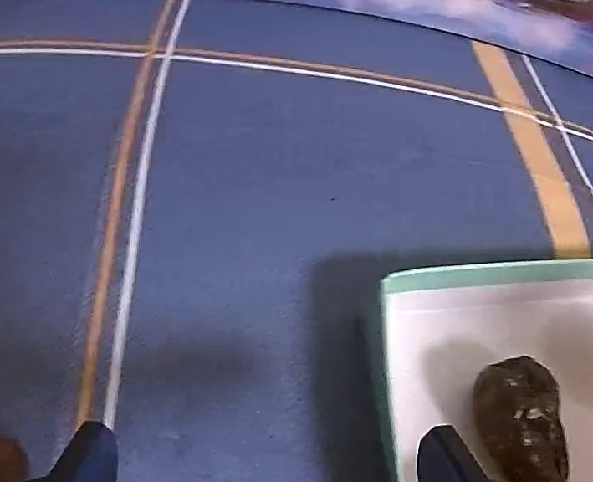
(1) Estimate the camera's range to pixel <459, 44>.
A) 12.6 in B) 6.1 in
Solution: A) 12.6 in
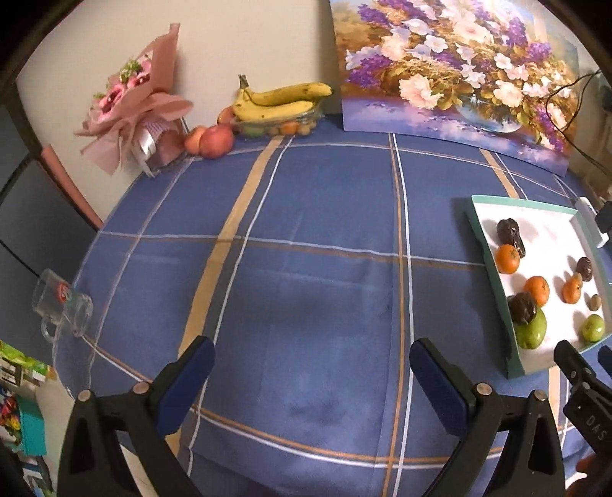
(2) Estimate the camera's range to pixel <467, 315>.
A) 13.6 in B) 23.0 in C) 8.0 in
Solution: C) 8.0 in
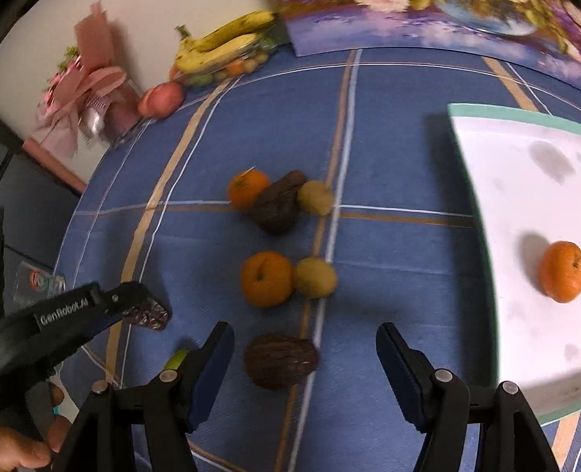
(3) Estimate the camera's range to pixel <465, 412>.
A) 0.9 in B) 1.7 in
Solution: B) 1.7 in
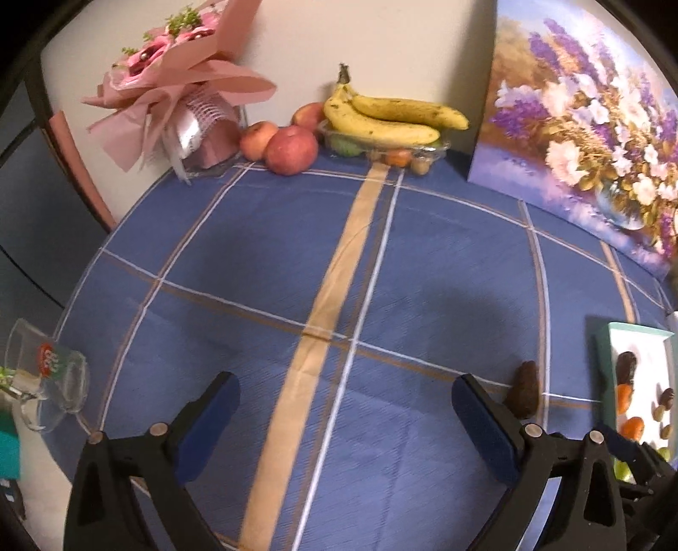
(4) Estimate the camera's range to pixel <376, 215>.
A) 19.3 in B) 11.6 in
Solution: B) 11.6 in
